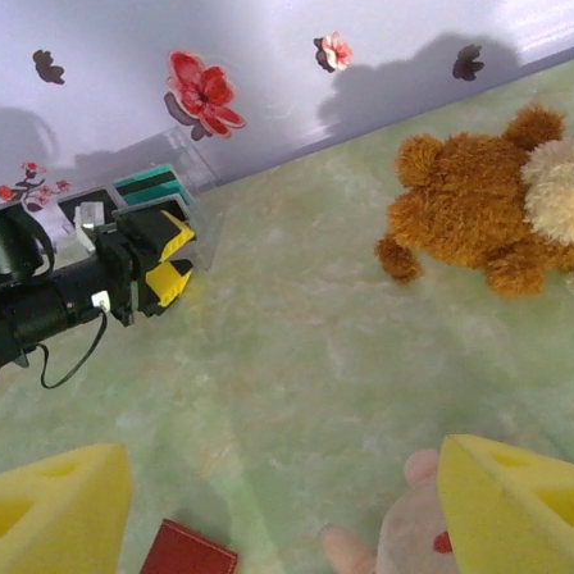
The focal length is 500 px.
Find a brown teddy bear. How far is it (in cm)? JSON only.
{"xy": [520, 203], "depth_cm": 35.1}
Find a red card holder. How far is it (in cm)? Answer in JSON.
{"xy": [182, 551], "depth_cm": 37.4}
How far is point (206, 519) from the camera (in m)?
0.399
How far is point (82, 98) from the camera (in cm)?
58.8
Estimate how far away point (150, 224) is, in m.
0.495
